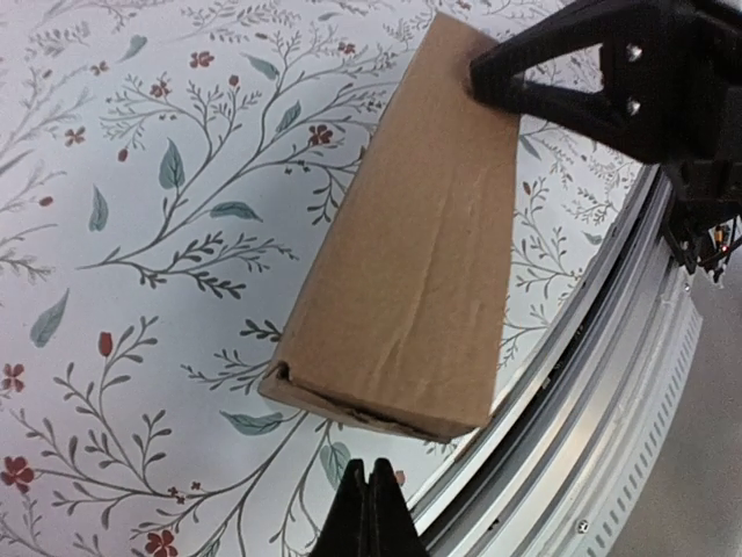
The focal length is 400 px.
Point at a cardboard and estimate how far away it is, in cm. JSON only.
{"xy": [390, 342], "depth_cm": 9.4}
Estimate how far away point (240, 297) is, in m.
0.18
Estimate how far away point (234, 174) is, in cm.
19.9
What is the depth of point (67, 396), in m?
0.14
